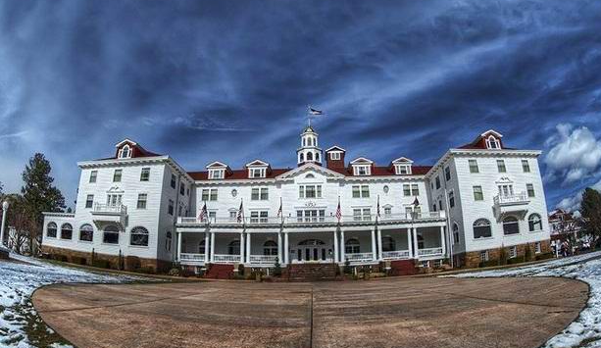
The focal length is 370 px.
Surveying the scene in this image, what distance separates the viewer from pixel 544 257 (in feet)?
118

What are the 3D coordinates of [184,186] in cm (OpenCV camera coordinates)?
(-1410, 159, 4541)

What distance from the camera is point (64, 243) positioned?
39.7 metres

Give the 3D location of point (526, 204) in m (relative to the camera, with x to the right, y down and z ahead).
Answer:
(22.99, 3.11, 37.27)

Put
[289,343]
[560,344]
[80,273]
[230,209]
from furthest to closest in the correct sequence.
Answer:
[230,209] → [80,273] → [289,343] → [560,344]

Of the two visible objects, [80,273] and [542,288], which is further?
[80,273]

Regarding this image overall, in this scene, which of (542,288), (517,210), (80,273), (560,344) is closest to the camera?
(560,344)

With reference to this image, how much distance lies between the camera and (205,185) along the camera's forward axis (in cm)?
4675

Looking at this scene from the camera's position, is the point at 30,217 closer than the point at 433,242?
No

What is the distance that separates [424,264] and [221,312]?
35.5 metres

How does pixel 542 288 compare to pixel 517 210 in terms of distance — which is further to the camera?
pixel 517 210

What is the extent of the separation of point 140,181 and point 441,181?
33.4 m

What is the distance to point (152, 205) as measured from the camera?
38826mm

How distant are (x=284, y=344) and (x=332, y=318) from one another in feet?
7.48

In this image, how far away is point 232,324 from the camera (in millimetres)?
6278

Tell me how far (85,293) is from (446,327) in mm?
8345

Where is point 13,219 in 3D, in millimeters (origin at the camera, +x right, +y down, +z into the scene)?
(-37740, 5971, 49194)

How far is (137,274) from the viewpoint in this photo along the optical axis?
31.9 metres

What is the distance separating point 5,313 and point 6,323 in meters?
0.61

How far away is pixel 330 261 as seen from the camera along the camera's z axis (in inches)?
1566

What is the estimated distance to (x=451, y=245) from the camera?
39584mm

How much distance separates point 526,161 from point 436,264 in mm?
15155

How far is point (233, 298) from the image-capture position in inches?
419
